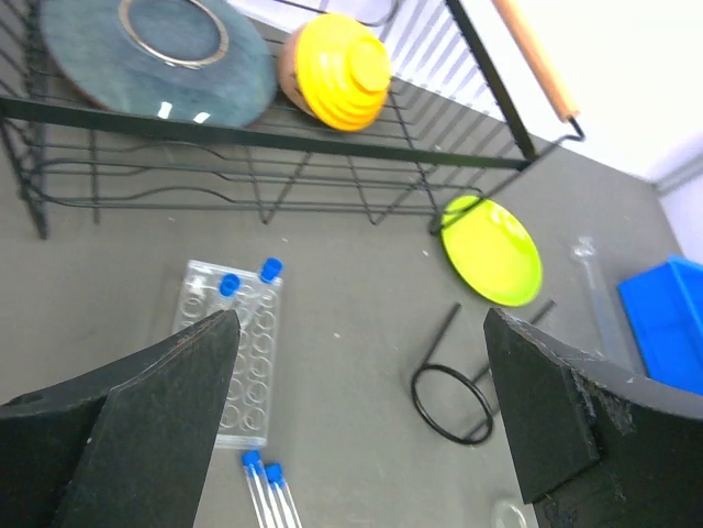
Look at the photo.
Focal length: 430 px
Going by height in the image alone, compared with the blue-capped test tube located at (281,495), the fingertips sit higher.
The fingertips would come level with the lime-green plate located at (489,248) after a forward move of 287 mm.
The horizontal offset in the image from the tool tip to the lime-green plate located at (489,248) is 164 mm to the right.
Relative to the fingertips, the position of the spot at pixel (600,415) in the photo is lower.
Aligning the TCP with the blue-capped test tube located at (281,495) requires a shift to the left.
